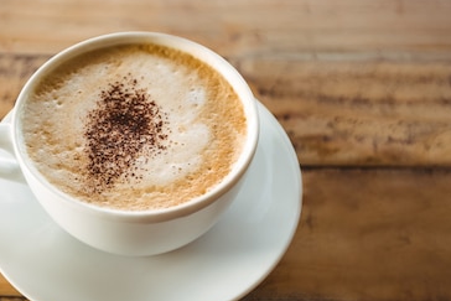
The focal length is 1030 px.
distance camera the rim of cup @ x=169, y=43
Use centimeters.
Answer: 48cm or so.
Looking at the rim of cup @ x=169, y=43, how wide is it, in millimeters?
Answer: roughly 108mm
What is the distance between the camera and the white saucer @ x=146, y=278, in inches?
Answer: Somewhere near 17in.
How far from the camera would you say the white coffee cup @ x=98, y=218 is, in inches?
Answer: It's roughly 16in from the lens.
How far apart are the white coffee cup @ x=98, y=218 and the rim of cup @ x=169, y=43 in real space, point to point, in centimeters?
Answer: Looks like 11cm.
